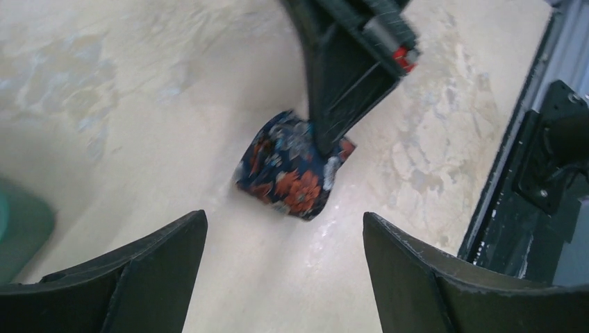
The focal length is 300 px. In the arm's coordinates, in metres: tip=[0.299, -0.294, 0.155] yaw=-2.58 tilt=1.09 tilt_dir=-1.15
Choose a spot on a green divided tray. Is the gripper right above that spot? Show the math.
Green divided tray: pixel (27, 216)
Spot straight below the gripper: (250, 227)
Error right in the image: about -0.162 m
Error up in the image: about 0.003 m
Image right, in the arm's axes = (cos(yaw), sin(yaw)) = (cos(-2.58), sin(-2.58)) = (-0.846, -0.533)
Image up, in the arm's axes = (-sin(yaw), cos(yaw)) = (0.533, -0.846)
Move = error right * image right + error up * image up = -0.162 * (-0.846, -0.533) + 0.003 * (0.533, -0.846) = (0.139, 0.084) m
New position = tip + move = (0.299, -0.294) + (0.139, 0.084) = (0.438, -0.210) m
Length of the move = sqrt(0.139^2 + 0.084^2) = 0.162 m
Lined up (within 0.02 m)? 0.162 >= 0.02, so no
